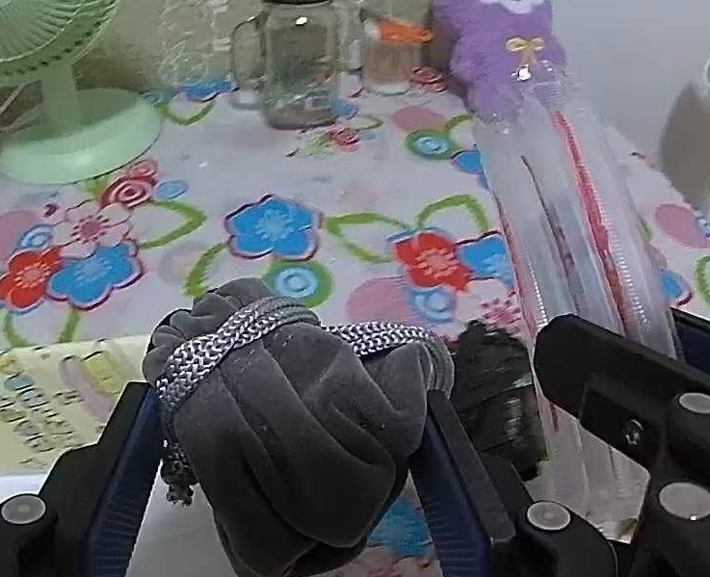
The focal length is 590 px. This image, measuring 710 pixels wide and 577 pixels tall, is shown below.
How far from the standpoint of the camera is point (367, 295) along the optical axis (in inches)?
15.66

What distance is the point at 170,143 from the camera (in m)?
0.538

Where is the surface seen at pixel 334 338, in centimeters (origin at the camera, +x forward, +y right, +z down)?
(11.7, -0.4, 1.0)

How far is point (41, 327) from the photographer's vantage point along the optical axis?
35.9cm

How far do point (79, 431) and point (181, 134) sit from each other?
1.239 ft

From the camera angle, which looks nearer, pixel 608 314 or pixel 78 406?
pixel 608 314

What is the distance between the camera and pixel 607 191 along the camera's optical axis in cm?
12.0

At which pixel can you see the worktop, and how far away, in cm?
(179, 237), 43.5 cm

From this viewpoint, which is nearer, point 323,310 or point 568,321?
point 568,321

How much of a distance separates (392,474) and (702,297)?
403 mm

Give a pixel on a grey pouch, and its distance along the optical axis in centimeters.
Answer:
[304, 439], 10.0 centimeters

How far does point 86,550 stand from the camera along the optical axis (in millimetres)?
69

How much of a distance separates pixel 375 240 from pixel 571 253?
321 mm

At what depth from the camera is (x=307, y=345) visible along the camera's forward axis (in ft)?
0.376

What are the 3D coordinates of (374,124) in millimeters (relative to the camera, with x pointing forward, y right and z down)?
(574, 21, -162)

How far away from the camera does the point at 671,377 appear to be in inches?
3.54

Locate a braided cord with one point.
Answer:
[237, 338]

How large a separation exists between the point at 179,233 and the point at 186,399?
0.354m

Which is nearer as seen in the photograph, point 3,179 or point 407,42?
point 3,179

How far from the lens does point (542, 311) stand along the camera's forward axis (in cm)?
12.9
